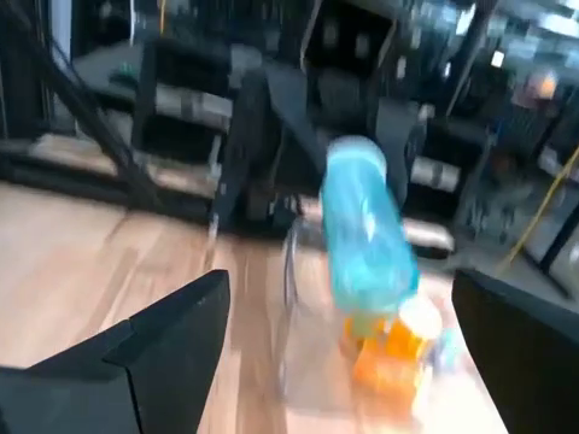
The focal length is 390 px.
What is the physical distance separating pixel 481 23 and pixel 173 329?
381.9 centimetres

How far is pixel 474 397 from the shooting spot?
0.397 metres

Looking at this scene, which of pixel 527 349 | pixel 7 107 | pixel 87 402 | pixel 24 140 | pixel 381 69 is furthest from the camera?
pixel 24 140

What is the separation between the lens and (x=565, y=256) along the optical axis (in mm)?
3220

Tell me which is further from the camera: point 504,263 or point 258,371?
point 504,263

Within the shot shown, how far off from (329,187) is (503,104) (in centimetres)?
213.2

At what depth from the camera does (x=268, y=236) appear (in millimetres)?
551

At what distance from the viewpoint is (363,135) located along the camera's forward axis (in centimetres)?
18.4

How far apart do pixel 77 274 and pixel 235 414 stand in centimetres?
21.7

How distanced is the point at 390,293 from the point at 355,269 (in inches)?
0.49

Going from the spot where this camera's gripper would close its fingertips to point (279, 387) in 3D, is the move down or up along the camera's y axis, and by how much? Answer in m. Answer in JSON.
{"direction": "down", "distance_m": 0.133}

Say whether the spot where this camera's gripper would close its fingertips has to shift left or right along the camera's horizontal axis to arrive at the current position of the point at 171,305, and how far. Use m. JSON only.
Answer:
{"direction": "left", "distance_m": 0.041}

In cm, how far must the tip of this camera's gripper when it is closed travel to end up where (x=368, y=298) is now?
1.1

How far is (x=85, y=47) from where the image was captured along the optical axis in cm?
302.9

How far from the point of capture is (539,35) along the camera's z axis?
3.130 m

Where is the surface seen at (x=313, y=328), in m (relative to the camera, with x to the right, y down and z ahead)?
(0.026, 0.122, 0.427)

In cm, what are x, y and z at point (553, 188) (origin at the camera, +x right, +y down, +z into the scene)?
(152.5, -16.4, 217.1)

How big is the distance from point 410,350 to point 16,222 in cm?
44.5

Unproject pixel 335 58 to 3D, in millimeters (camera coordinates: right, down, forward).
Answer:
(24, -83, 203)

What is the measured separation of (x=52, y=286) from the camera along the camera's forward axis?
0.382 m

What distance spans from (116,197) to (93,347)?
0.506 metres

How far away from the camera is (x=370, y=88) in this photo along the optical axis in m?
0.197

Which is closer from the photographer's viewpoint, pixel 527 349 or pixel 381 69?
pixel 527 349

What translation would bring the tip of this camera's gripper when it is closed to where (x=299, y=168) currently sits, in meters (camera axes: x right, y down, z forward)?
(-0.012, -0.039, 0.056)

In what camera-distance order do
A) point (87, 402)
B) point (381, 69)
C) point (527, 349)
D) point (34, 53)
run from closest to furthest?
point (87, 402) → point (527, 349) → point (381, 69) → point (34, 53)

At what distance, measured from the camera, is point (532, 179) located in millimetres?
2149

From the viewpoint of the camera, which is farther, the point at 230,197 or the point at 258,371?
the point at 230,197
